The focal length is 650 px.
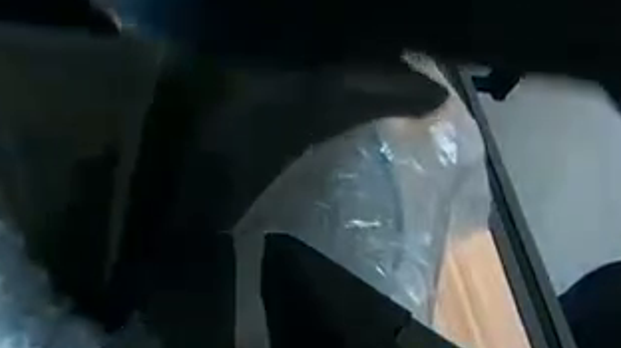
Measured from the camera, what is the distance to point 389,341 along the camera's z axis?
2.81 inches

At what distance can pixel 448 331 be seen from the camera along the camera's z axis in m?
0.262

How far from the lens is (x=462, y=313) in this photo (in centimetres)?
27.0

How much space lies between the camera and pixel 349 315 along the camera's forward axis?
0.078m

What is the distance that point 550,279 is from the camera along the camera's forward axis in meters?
0.284

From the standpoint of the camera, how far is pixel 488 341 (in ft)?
0.873

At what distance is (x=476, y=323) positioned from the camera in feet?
0.885

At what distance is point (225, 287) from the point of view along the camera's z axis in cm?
8.4
